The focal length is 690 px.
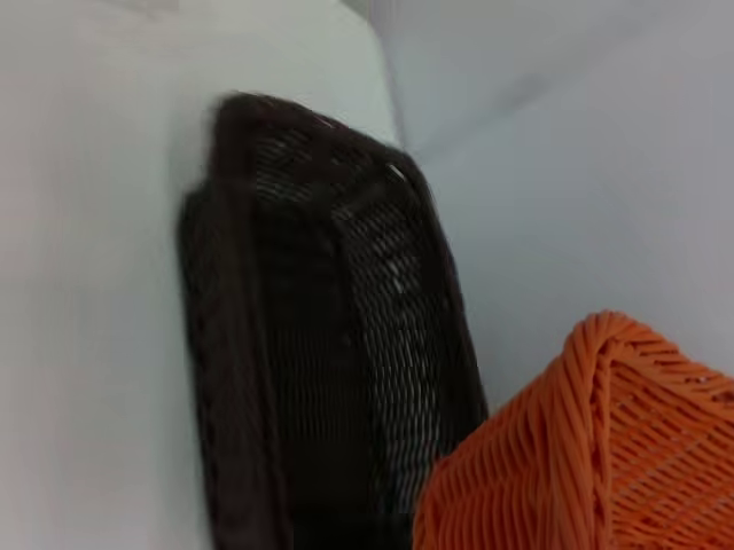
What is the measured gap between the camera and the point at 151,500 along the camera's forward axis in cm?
37.6

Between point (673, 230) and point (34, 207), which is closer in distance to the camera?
point (34, 207)

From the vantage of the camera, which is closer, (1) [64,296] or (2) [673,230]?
(1) [64,296]

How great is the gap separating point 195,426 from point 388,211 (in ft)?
0.775

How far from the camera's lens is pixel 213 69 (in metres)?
0.552

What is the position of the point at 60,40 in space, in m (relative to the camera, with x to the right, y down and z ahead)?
(-0.203, -0.153, 0.454)

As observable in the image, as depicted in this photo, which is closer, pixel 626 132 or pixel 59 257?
pixel 59 257

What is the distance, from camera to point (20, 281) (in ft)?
1.219

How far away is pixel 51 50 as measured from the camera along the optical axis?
445 mm

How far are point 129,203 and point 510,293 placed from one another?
349mm

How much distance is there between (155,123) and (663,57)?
403 mm

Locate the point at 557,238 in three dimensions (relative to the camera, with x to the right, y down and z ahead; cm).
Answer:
(16.2, -3.3, 61.6)

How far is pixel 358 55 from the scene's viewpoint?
72.5cm

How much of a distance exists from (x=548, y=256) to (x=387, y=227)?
0.514 feet

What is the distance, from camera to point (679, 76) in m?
0.561

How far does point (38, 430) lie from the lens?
348 mm

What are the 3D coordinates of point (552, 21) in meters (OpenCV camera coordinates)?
(0.162, -0.234, 0.640)

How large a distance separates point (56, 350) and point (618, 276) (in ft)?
1.392

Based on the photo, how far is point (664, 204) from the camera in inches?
21.82

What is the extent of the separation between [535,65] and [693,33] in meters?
0.139

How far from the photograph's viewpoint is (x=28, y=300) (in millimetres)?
370
